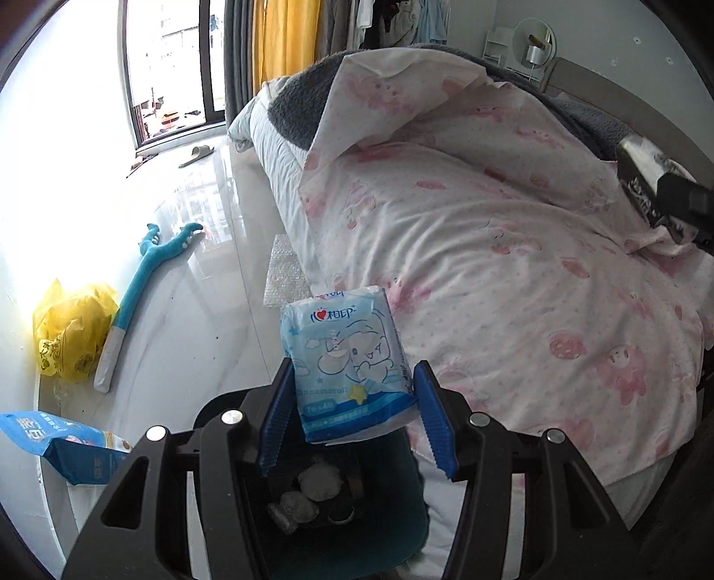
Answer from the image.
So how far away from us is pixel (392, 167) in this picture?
28.4 centimetres
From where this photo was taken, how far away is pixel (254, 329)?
63.9 centimetres
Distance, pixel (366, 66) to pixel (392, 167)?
12.6 centimetres
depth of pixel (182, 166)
122.0 centimetres
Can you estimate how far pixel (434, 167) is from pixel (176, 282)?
76.9 centimetres
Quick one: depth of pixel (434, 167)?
28.6 centimetres
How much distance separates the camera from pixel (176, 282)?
70.7 centimetres
